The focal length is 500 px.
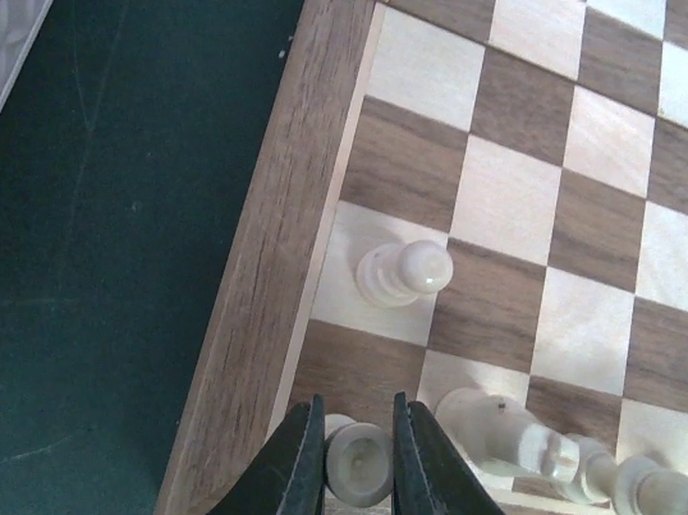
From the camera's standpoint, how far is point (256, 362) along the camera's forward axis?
0.372 feet

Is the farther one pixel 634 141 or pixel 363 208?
pixel 634 141

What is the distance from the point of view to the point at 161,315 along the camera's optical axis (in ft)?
0.437

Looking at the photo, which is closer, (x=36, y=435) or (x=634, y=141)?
(x=36, y=435)

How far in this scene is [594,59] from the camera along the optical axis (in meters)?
0.151

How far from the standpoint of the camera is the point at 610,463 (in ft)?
0.382

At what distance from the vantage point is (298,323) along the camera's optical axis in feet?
0.384

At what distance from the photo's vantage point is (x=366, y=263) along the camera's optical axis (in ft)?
0.390

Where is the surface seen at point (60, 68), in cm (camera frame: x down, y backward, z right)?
(-5.1, -13.7, -7.7)

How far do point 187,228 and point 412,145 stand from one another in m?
0.065

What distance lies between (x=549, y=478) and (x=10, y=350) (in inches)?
4.92

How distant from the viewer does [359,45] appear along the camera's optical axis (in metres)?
0.132

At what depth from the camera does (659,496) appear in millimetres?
98

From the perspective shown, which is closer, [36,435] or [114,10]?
[36,435]

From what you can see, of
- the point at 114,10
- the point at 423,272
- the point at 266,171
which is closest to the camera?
the point at 423,272

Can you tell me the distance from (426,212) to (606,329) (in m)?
0.062

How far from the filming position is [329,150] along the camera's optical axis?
125 mm

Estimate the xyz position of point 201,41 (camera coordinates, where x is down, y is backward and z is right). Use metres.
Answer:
(-0.063, -0.147, -0.042)

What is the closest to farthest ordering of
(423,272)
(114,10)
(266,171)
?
(423,272), (266,171), (114,10)

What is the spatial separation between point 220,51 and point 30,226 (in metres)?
0.071

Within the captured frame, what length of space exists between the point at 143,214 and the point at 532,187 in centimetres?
10.7

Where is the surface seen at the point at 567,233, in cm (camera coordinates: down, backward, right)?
(-0.7, -14.0, 6.3)

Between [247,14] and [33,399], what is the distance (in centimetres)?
12.1
